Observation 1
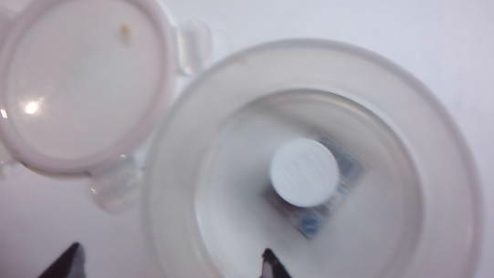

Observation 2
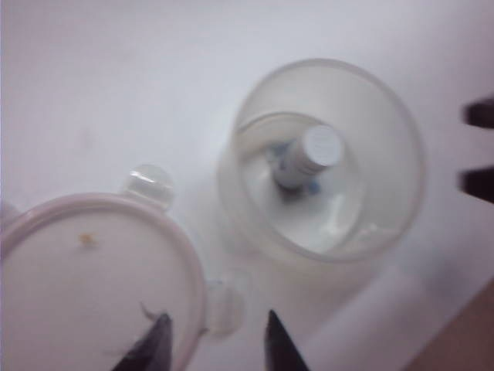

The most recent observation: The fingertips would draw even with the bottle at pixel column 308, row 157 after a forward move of 17.0 centimetres.
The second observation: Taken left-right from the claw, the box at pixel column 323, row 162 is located 5.9 centimetres to the right.
